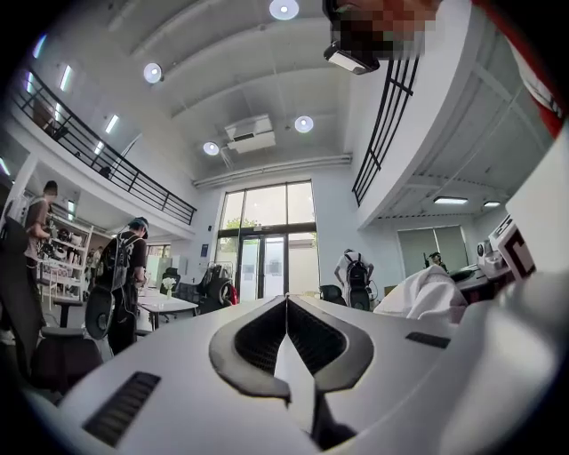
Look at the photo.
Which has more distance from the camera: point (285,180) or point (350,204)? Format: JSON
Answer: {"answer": "point (285,180)"}
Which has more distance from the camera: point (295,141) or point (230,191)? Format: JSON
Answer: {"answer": "point (230,191)"}
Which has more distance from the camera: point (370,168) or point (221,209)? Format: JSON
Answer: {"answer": "point (221,209)"}
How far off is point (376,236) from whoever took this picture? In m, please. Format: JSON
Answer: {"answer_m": 3.47}
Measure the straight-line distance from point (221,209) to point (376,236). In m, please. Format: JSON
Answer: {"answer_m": 5.42}
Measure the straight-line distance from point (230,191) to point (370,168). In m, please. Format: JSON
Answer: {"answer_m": 4.91}
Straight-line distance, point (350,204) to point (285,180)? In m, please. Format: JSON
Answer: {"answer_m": 2.43}
